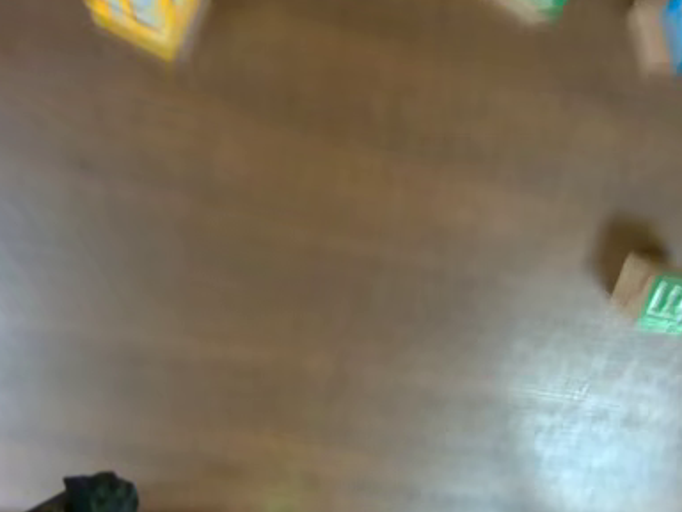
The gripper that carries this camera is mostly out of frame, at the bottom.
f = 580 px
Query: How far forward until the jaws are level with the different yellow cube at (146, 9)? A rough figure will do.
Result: 16 centimeters or so.
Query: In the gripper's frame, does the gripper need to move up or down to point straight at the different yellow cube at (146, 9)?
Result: Move the gripper up.
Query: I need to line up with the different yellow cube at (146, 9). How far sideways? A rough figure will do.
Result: Maybe 10 centimeters left.
